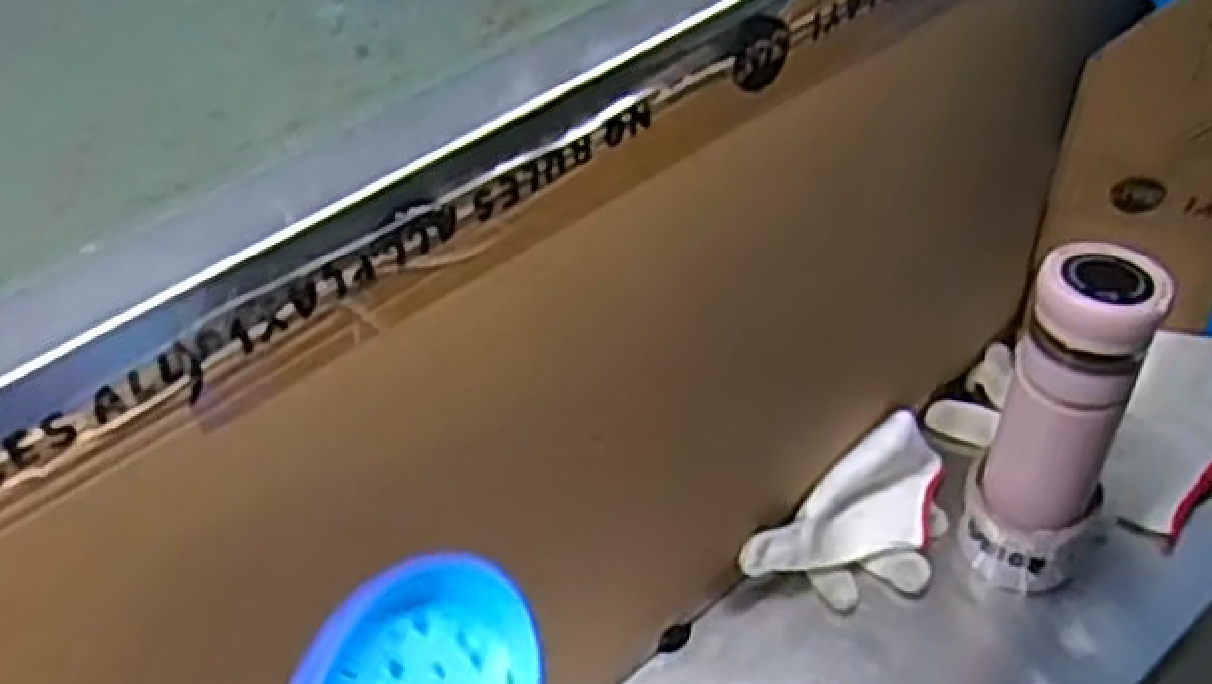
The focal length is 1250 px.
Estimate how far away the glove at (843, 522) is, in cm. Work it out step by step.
Edges: (742, 574), (916, 420)
True size: about 15.2 cm
Size in the image = sqrt((916 - 742)^2 + (574 - 420)^2) = 232 px
Distance = focal length * true size / size in the image = 1250 * 15.2 / 232 = 81.9 cm
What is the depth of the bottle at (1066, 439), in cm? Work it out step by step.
Edges: (1118, 245), (1003, 589)
True size: about 21.9 cm
Size in the image = sqrt((1118 - 1003)^2 + (589 - 245)^2) = 363 px
Distance = focal length * true size / size in the image = 1250 * 21.9 / 363 = 75.4 cm
